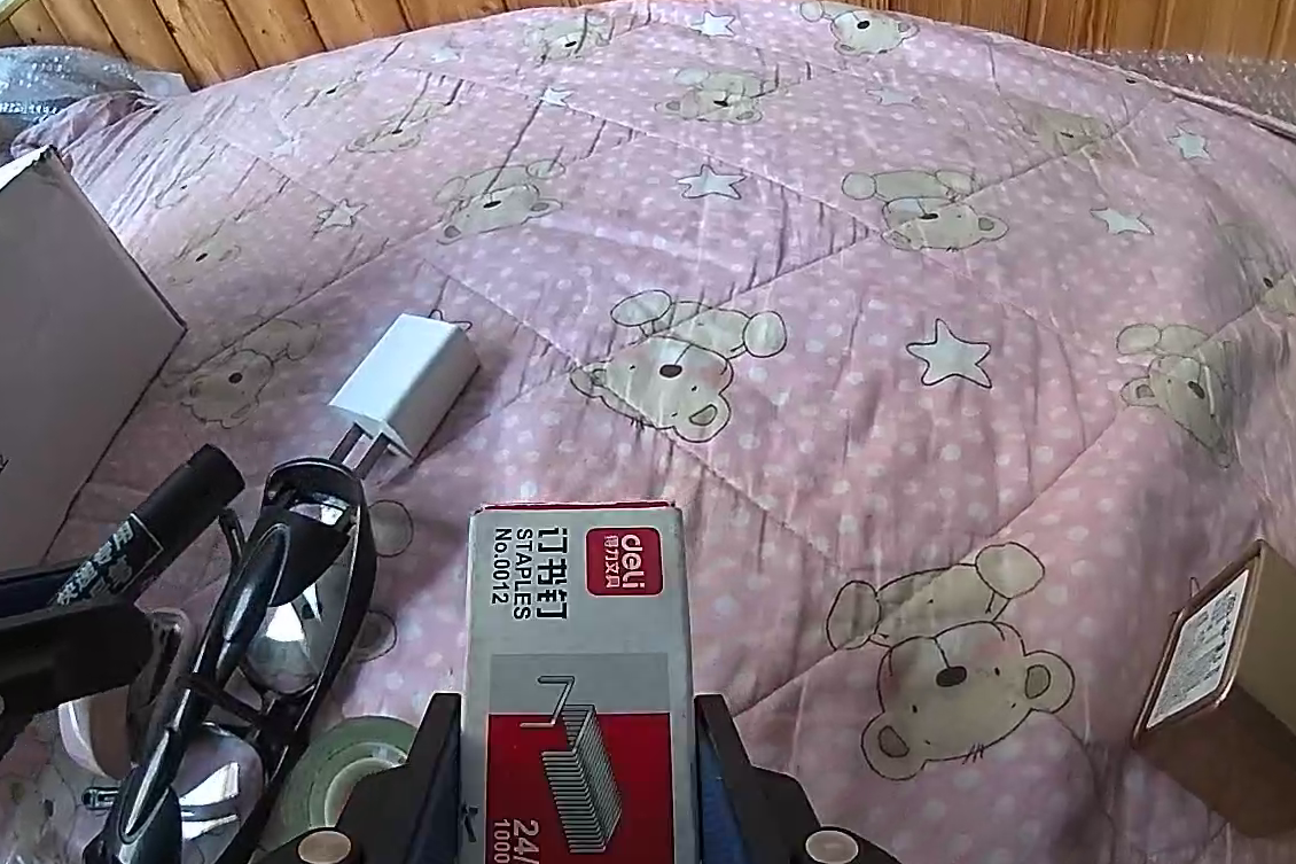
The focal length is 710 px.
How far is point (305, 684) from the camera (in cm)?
18.3
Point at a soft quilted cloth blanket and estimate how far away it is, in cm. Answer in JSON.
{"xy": [1019, 331], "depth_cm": 19.5}
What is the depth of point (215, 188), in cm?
37.5
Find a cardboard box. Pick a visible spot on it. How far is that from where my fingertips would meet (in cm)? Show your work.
Where the fingertips would meet: pixel (580, 725), depth ≈ 12.9 cm
Cardboard box: pixel (578, 739), depth ≈ 10.6 cm
Forward = object depth − fingertip depth = 10.6 − 12.9 = -2.3 cm
Right of the fingertips ≈ -0.1 cm
Down from the fingertips ≈ -0.4 cm
Distance = √(forward² + right² + down²) = √((-2.3)² + (-0.1)² + (-0.4)²) = 2.3 cm
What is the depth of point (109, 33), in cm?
48.4
